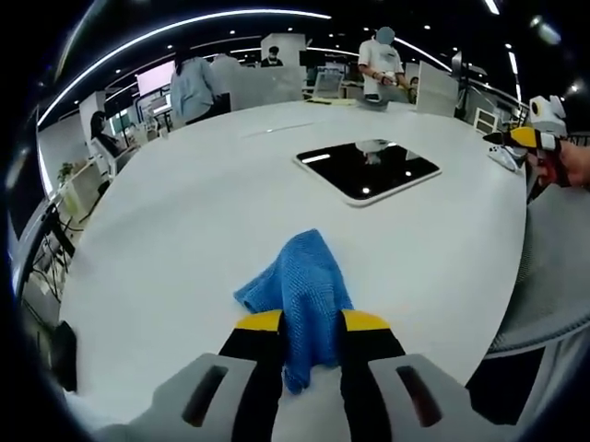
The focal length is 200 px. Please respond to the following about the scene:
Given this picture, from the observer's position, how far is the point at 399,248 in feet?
0.565

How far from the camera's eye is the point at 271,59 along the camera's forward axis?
2.976 m

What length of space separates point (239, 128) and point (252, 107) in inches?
23.73

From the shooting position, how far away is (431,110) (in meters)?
0.986

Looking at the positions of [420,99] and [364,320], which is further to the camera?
[420,99]

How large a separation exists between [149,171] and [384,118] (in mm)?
807

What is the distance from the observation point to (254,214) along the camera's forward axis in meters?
0.216

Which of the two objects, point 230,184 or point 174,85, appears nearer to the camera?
point 230,184

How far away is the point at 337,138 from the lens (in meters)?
0.405

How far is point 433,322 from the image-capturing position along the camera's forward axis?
114mm

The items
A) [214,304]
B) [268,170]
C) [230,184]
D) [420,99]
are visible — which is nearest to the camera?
[214,304]

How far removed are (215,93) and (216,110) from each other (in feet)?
0.593

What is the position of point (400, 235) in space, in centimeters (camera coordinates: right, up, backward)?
(9.7, -1.0, -18.4)

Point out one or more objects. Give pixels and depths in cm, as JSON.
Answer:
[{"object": "blue knitted cleaning cloth", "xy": [300, 287], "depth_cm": 11.5}, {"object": "large white oval table", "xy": [184, 238], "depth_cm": 19.1}]

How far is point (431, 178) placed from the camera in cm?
27.5

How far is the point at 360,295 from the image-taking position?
14.1cm

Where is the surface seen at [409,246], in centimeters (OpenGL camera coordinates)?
(10.3, -2.1, -17.3)

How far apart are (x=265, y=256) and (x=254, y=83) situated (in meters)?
1.175
